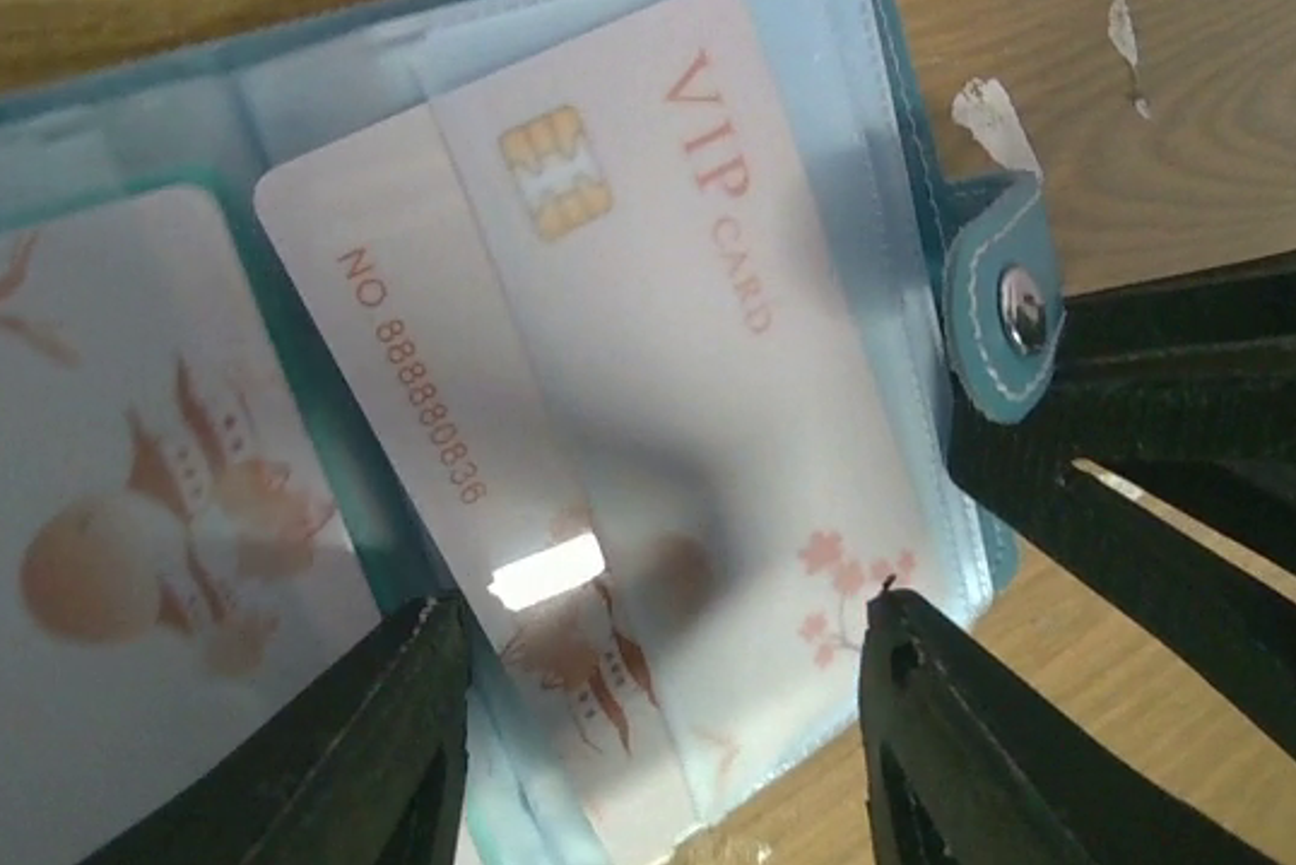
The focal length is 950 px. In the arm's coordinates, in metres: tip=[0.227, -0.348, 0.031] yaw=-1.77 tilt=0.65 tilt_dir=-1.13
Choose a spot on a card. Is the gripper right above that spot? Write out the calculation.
Card: pixel (126, 577)
Where the gripper would land: (618, 623)
Offset right in the picture ≈ -0.047 m
Offset up in the picture ≈ 0.014 m
Picture right, in the arm's axes = (cos(yaw), sin(yaw)) = (cos(-1.77), sin(-1.77)) = (-0.198, -0.980)
Picture up, in the arm's axes = (-sin(yaw), cos(yaw)) = (0.980, -0.198)
Move = offset right * picture right + offset up * picture up = -0.047 * (-0.198, -0.980) + 0.014 * (0.980, -0.198) = (0.023, 0.043) m
Target = tip + move = (0.227, -0.348) + (0.023, 0.043) = (0.250, -0.305) m
Length of the move = sqrt(0.023^2 + 0.043^2) = 0.049 m
Lined up (within 0.02 m)? 0.049 >= 0.02, so no
